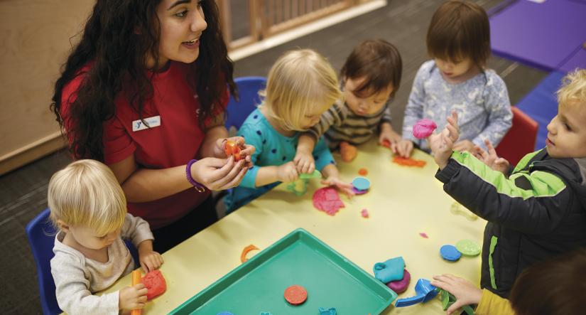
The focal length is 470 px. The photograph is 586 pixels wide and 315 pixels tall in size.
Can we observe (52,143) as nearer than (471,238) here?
No

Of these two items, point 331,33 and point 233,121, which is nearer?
point 233,121

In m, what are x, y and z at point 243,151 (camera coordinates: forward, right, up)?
(1.23, -0.13, 0.02)

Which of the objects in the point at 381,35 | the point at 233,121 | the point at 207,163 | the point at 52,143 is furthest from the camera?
the point at 381,35

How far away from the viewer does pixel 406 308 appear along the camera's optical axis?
1062mm

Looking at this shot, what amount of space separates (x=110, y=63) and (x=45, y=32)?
1.46 m

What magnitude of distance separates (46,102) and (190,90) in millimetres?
1465

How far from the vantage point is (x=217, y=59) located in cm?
136

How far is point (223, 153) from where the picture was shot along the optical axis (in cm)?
135

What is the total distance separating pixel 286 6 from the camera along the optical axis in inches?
163

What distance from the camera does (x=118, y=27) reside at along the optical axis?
1.09 metres

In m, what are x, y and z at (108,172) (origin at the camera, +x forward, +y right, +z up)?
(1.06, -0.42, -0.03)

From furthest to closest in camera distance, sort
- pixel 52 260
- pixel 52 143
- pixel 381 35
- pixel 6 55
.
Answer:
pixel 381 35 → pixel 52 143 → pixel 6 55 → pixel 52 260

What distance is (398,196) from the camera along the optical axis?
1.39 meters

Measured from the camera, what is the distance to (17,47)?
2211mm

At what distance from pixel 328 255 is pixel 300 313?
0.61ft

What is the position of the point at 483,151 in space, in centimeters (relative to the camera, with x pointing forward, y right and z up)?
(132, 54, 2)

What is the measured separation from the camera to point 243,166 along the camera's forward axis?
123 centimetres

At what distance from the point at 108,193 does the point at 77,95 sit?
0.27 m

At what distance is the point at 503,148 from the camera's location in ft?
5.90

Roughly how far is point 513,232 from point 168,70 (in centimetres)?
95

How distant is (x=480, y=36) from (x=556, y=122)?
701 millimetres
